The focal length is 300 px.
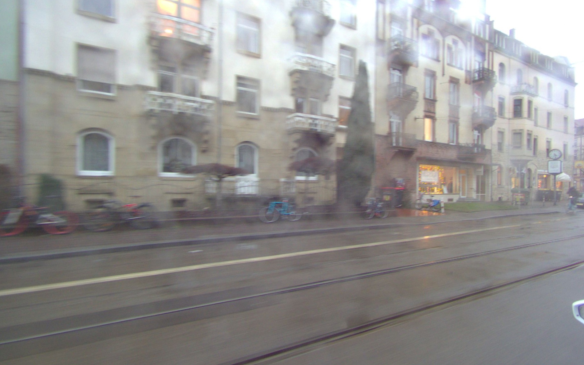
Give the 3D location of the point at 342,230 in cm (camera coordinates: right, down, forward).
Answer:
(169, 156, 1019)

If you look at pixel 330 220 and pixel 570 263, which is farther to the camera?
pixel 330 220

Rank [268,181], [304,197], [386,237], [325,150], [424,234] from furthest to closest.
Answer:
[325,150] > [268,181] > [304,197] > [424,234] > [386,237]

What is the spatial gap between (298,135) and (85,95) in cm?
1071

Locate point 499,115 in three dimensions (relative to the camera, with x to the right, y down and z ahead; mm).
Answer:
(21906, -6811, 31822)

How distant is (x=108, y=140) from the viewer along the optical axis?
1435 centimetres

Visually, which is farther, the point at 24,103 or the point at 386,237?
the point at 24,103

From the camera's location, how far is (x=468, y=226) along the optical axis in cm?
1163

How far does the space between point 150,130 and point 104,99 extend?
2.45 metres

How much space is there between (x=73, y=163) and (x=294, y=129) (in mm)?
10981

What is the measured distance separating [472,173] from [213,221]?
2778 centimetres

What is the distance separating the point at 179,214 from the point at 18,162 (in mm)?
7564

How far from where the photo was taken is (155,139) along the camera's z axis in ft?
48.5

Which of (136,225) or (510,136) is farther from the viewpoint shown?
(510,136)

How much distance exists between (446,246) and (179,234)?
7010mm

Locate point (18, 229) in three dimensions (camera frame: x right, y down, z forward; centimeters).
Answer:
(-709, 116, 789)

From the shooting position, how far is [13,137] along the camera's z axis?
40.7 ft

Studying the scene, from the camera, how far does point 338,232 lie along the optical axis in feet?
32.1

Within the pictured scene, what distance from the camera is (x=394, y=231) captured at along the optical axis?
33.5 ft

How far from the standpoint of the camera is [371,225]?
11563 millimetres

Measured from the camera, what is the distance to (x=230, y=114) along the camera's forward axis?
55.9 feet

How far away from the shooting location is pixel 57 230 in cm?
815

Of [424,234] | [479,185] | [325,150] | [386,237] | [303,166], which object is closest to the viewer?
[386,237]
